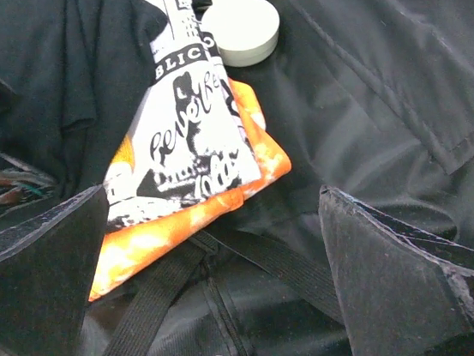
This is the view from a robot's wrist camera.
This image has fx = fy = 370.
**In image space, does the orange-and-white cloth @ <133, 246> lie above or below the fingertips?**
below

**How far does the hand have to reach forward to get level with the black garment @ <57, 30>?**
around 148 millimetres

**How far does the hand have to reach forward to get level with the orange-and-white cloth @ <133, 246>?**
around 25 millimetres

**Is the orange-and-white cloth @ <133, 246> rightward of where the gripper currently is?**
no

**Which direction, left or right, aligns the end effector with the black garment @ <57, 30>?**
left

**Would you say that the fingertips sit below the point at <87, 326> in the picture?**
no

